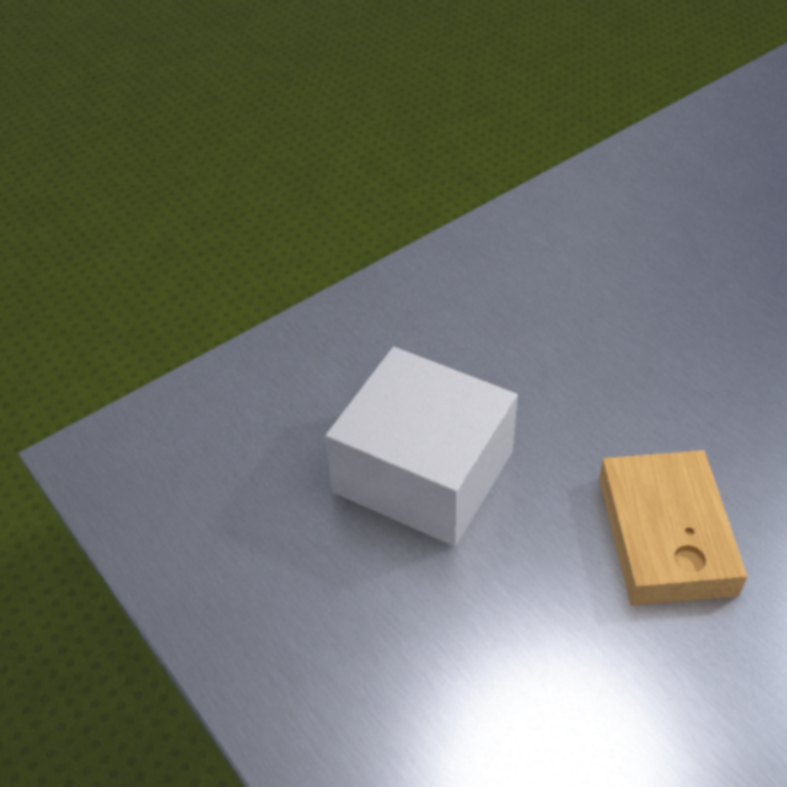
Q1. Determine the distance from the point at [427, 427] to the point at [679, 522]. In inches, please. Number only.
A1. 8

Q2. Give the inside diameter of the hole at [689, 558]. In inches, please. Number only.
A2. 1

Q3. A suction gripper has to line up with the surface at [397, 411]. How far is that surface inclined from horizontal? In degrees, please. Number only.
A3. 0

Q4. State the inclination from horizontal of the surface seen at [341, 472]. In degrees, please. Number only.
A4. 90

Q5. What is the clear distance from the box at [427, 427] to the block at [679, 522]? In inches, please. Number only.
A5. 3

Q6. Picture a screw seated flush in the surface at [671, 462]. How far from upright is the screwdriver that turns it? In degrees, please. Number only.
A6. 0

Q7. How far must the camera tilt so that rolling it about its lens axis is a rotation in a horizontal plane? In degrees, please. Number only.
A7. 41

